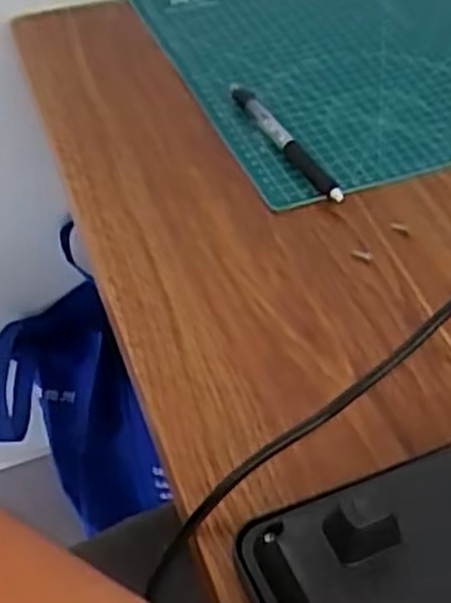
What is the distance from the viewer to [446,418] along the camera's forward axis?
0.447 metres

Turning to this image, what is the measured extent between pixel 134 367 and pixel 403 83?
329mm

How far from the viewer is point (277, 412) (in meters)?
0.434

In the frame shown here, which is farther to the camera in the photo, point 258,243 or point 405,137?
point 405,137

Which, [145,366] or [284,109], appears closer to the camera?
[145,366]

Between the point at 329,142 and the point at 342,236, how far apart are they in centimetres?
11.2

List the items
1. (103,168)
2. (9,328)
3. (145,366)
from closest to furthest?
(145,366) → (103,168) → (9,328)

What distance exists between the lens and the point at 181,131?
24.36 inches

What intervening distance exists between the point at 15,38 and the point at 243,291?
13.45 inches

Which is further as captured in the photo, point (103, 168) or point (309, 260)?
point (103, 168)

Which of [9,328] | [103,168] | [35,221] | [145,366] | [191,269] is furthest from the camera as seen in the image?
[9,328]

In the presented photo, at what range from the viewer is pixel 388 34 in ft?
2.238

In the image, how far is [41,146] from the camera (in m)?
0.808

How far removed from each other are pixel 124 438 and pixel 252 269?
0.594 meters

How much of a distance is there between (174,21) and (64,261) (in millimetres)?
311

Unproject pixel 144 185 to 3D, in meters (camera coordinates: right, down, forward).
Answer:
(-0.055, -0.078, 0.576)

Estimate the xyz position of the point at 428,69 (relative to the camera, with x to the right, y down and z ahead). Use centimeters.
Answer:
(15.9, -17.9, 65.5)

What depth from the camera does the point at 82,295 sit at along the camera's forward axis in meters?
0.968

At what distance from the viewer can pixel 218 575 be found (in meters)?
0.375

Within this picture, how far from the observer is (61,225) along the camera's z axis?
89.2cm

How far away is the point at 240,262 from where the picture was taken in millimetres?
515

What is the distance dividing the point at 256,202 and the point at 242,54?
0.184 m

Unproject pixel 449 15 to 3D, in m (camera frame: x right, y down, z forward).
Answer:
(0.181, -0.228, 0.680)
